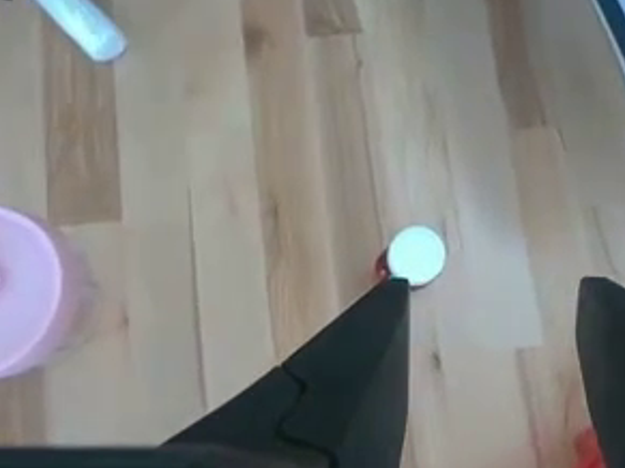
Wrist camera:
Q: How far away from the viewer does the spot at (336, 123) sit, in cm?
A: approx. 47.4 cm
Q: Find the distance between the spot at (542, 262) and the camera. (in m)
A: approx. 0.454 m
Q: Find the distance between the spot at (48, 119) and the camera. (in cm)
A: approx. 48.2 cm
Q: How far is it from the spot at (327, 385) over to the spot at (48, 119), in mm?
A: approx. 455 mm
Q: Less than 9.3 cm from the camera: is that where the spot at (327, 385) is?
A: yes
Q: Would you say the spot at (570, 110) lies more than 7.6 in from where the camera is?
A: yes
